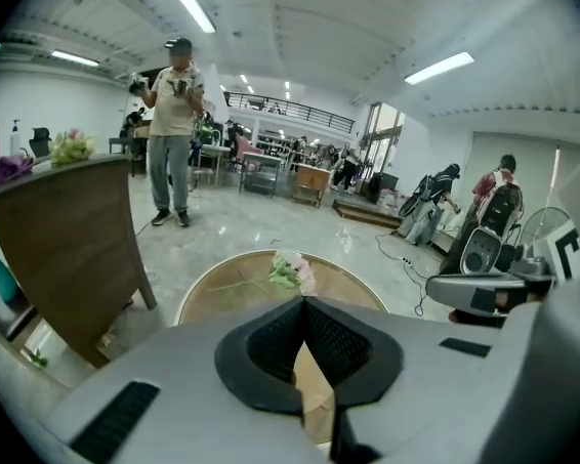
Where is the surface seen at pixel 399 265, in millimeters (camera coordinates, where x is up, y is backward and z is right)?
(-427, -1583, 1292)

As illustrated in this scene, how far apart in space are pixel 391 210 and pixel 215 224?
140.33 inches

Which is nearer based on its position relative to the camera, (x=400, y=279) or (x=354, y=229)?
(x=400, y=279)

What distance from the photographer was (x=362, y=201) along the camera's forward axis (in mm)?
3660

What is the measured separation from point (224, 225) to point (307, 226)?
41.16 inches

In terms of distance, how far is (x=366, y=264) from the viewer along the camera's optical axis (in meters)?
1.497

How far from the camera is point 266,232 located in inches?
66.18

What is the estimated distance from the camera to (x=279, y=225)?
1889 millimetres

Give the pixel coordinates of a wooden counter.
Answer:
(66, 235)

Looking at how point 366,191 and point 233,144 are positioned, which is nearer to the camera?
point 233,144

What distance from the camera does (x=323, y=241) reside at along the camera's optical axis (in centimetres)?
177.4

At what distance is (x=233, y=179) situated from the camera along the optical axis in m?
3.050

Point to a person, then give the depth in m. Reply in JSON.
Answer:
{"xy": [173, 124], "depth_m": 1.006}

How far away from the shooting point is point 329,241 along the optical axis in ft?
5.936

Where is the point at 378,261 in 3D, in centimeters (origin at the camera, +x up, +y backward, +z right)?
(-35.4, -159.4, 100.4)

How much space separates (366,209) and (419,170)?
5.799 ft

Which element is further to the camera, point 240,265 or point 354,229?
point 354,229

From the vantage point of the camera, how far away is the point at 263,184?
9.850ft

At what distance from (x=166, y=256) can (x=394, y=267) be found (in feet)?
7.112
